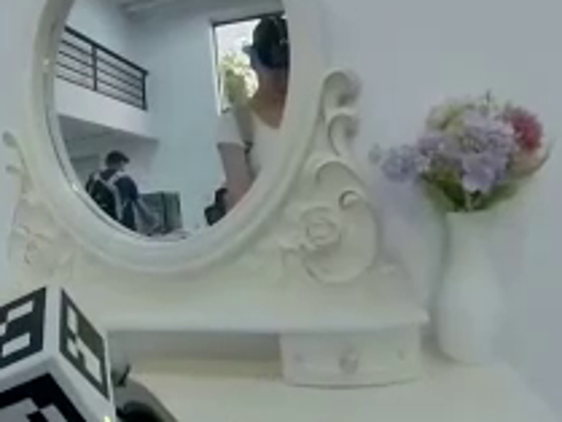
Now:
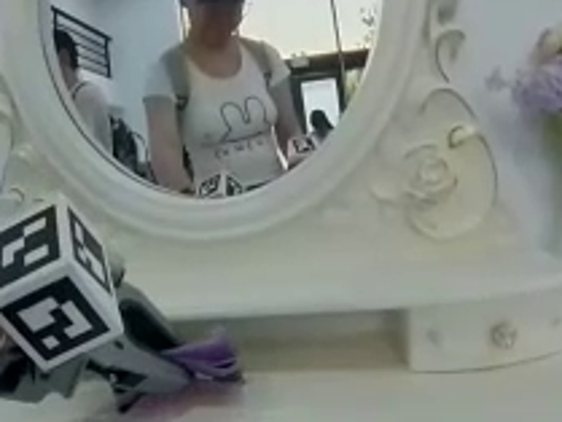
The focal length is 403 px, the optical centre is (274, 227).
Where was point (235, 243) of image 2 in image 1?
[174, 276]
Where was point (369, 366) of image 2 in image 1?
[256, 378]
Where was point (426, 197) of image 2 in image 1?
[316, 249]
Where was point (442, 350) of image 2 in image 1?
[305, 369]
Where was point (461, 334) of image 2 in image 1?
[318, 358]
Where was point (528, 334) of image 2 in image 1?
[370, 362]
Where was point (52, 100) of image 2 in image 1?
[51, 161]
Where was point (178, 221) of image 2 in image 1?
[132, 257]
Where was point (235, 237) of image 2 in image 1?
[174, 272]
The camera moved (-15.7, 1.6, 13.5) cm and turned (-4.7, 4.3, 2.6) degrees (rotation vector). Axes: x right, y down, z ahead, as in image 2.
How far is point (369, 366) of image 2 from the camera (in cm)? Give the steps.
Same point in image 1: (256, 378)
Lens distortion: too large to triangulate
Estimated depth ≈ 41.1 cm
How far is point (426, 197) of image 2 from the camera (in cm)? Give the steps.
Same point in image 1: (316, 249)
Lens distortion: small
With the camera's turn undone = (316, 249) rotated by (4.7, -4.3, -2.6) degrees = (286, 215)
Parallax in x = 286 − 426 = -140 px
Pixels from centre = 286 − 274 = 12 px
Depth = (focal length × move right − pixels from centre × move ahead) ÷ parallax = (403 × (-15.7) − 12 × 13.5) ÷ (-140) = (-6327.1 − 162) ÷ (-140) = -6489.1 ÷ (-140) = 46.4 cm
